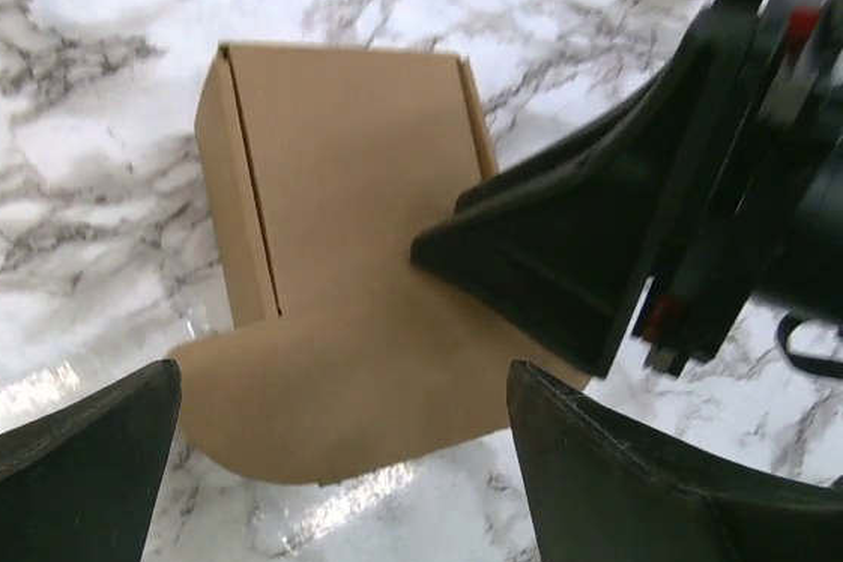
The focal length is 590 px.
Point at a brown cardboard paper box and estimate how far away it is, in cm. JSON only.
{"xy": [356, 365], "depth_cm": 20.3}
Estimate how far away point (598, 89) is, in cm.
37.2
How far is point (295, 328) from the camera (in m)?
0.199
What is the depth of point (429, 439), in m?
0.211
